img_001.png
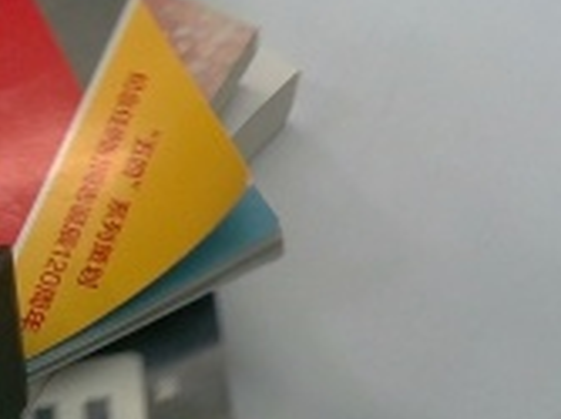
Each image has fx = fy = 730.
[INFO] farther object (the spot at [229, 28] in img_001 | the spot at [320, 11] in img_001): The spot at [320, 11] in img_001.
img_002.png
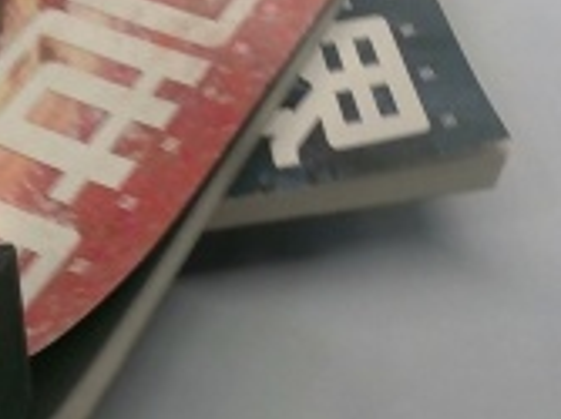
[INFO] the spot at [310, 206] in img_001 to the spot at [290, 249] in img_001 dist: 1.1 cm.
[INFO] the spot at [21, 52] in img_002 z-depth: 14.6 cm.
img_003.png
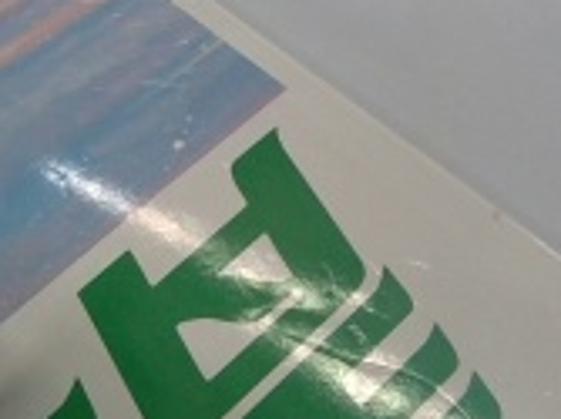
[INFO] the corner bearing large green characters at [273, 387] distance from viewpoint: 8.9 cm.
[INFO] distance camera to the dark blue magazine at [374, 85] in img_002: 15.0 cm.
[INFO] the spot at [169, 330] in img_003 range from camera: 9.5 cm.
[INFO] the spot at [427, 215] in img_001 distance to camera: 15.5 cm.
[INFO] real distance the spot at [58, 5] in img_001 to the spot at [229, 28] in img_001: 2.9 cm.
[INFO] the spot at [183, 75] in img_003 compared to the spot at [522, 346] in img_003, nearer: The spot at [522, 346] in img_003.
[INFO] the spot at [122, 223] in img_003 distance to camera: 10.5 cm.
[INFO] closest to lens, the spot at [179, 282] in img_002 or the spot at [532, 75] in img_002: The spot at [179, 282] in img_002.
